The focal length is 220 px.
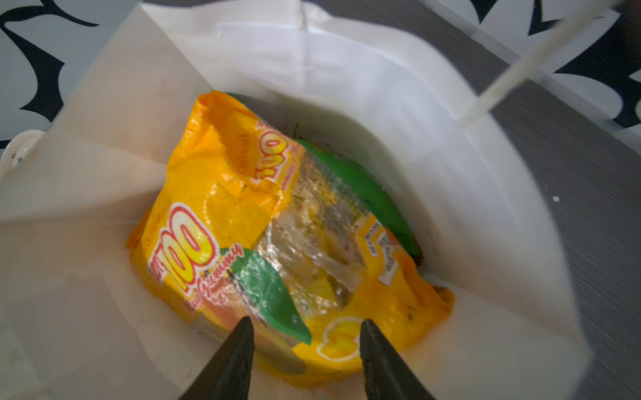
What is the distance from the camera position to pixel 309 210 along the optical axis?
105 mm

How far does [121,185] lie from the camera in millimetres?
135

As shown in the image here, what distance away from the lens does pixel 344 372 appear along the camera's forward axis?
127mm

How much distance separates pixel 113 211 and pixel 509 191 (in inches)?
7.99

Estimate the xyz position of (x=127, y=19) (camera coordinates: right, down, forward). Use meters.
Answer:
(-0.070, -0.068, 0.089)

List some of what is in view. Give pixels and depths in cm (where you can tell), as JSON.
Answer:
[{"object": "green packet", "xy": [361, 187]}, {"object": "yellow packet", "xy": [214, 193], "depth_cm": 9.9}]

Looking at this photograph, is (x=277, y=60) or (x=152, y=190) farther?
(x=152, y=190)

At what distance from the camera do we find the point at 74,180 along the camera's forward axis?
4.47 inches

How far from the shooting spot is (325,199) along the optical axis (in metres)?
0.110

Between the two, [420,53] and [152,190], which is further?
[152,190]

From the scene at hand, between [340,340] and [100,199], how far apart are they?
0.152 metres

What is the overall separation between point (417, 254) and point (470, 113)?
12.0cm

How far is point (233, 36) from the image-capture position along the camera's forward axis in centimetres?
9.8

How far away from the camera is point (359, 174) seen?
0.568 feet

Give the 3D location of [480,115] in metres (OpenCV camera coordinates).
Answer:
(0.058, -0.027, 0.075)

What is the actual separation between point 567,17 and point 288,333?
1.506 ft

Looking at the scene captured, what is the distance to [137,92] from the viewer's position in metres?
0.109

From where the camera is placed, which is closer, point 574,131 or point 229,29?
point 229,29
